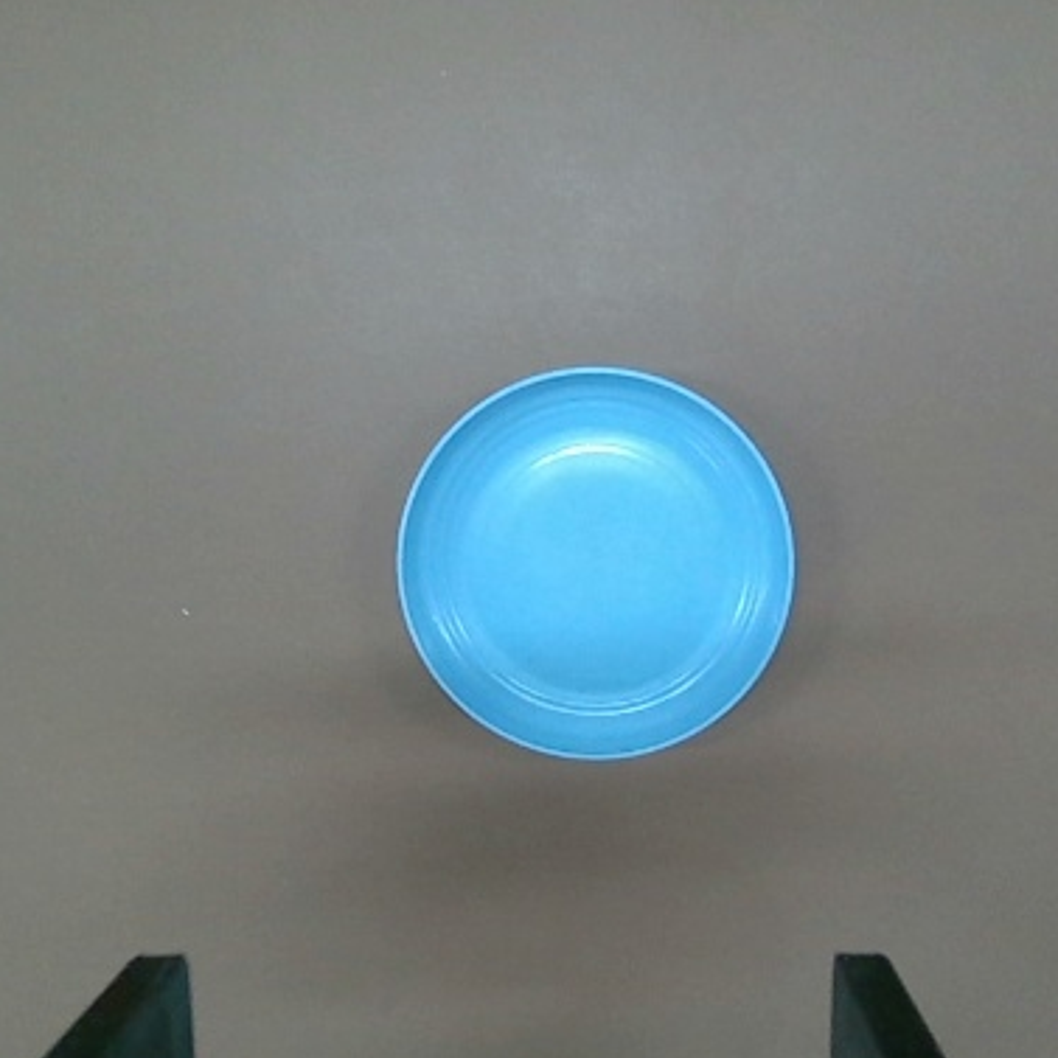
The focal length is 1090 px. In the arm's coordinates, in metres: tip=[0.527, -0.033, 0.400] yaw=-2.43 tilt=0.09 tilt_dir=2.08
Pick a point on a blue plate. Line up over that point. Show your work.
Blue plate: at (596, 534)
Going straight down, the gripper lands at: (577, 554)
Gap right in the image ≈ 0.009 m
Gap up in the image ≈ 0.011 m
Image right, in the arm's axes = (cos(yaw), sin(yaw)) = (cos(-2.43), sin(-2.43)) = (-0.757, -0.653)
Image up, in the arm's axes = (-sin(yaw), cos(yaw)) = (0.653, -0.757)
Move = gap right × image right + gap up × image up = 0.009 × (-0.757, -0.653) + 0.011 × (0.653, -0.757) = (0.000, -0.014) m
New position = tip + move = (0.527, -0.033) + (0.000, -0.014) = (0.527, -0.047) m
Length of the move = √(0.000² + (-0.014)²) = 0.014 m
Lined up already (within 0.02 m)? 0.014 < 0.02, so yes
